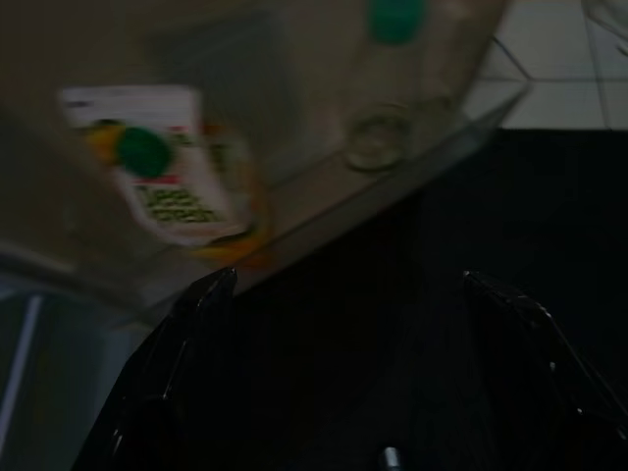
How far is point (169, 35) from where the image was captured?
0.596 feet

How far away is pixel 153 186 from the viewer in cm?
17.2

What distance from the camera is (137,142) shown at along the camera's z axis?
0.155 metres

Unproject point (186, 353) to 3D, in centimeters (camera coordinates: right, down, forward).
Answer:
(-2.3, 2.2, 7.2)

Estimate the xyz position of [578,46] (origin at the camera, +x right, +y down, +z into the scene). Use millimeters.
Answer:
(352, -252, 535)

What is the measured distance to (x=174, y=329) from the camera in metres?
0.077

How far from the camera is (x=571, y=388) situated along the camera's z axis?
0.066 metres

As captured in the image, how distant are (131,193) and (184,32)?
0.078 m

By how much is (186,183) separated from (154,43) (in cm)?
6.8

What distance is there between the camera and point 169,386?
6.6 cm

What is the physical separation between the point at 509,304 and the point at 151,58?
0.185 meters

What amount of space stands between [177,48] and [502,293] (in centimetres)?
17.8

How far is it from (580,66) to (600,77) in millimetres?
28

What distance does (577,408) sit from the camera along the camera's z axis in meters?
0.063

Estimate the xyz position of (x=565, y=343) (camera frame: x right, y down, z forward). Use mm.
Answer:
(46, 20, 73)

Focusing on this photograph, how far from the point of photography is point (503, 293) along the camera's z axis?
0.284 feet

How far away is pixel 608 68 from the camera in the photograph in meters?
0.519
